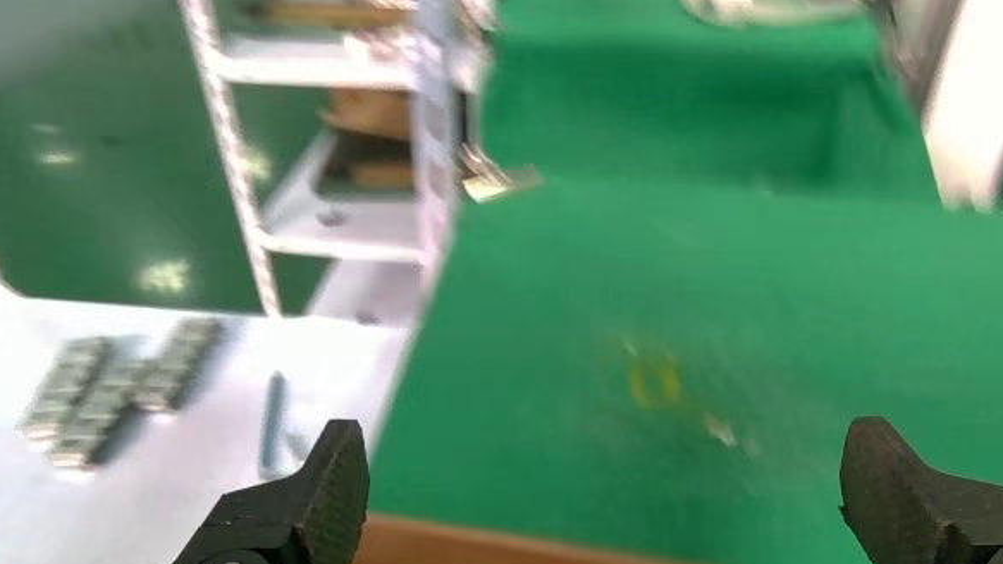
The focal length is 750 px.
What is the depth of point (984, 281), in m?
0.54
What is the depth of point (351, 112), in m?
1.73
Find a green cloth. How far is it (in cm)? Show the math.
Location: (637, 91)
Edges: (495, 63), (900, 94)
Apparent span = sqrt((900 - 495)**2 + (94 - 63)**2) = 406 px
True span ~ 60.5 cm
Distance = focal length * true span / apparent span = 750 * 60.5 / 406 = 111.8 cm
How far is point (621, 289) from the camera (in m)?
0.53
